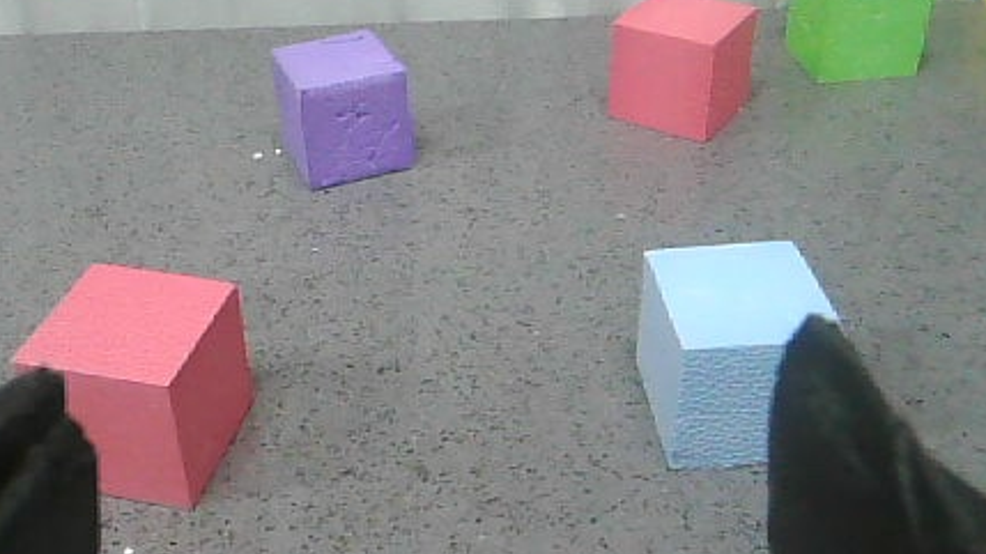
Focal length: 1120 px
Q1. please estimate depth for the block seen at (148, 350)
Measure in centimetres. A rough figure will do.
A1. 40 cm

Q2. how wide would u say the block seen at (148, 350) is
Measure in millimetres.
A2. 94 mm

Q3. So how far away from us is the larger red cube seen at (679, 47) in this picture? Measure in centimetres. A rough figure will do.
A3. 61 cm

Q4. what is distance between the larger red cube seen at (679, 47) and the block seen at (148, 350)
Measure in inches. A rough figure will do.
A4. 13 in

